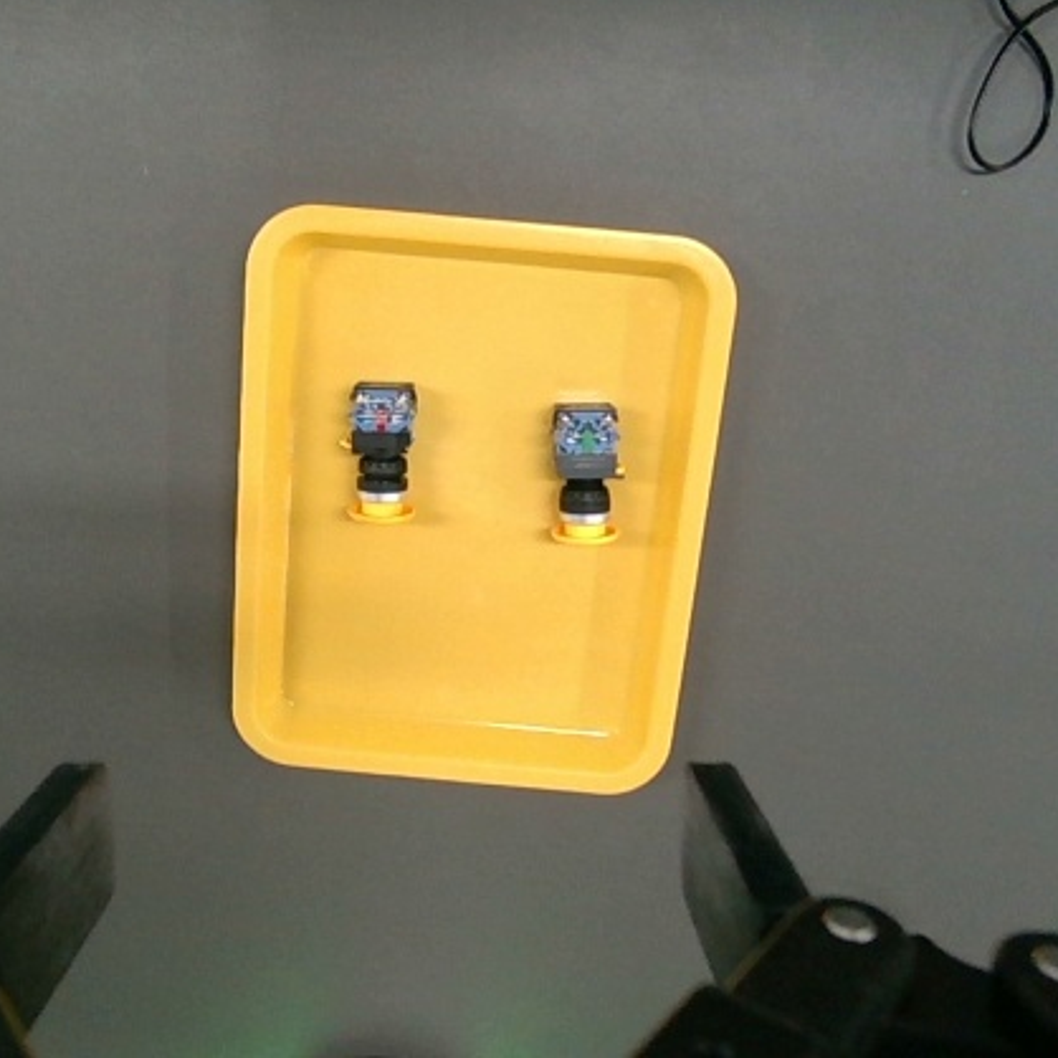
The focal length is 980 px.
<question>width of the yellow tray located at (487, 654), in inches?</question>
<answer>Somewhere near 10.4 in.</answer>
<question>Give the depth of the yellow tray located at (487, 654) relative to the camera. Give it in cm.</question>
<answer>Roughly 60.5 cm.</answer>
